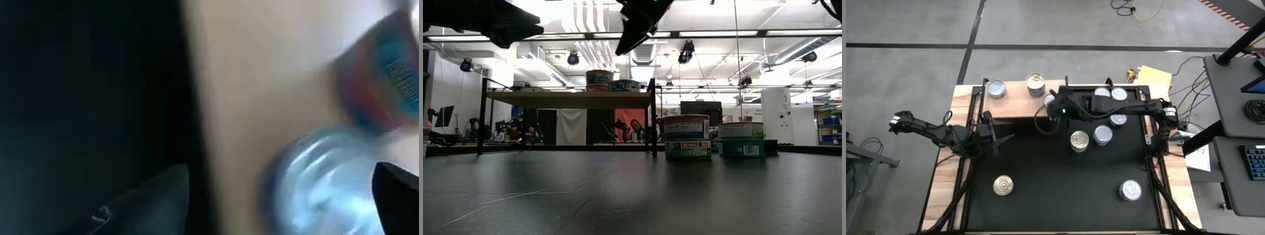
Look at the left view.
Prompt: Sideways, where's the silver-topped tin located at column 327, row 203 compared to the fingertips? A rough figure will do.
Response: Right: 3 centimetres.

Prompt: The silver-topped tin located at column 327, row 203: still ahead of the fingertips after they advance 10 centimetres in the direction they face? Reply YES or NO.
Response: NO.

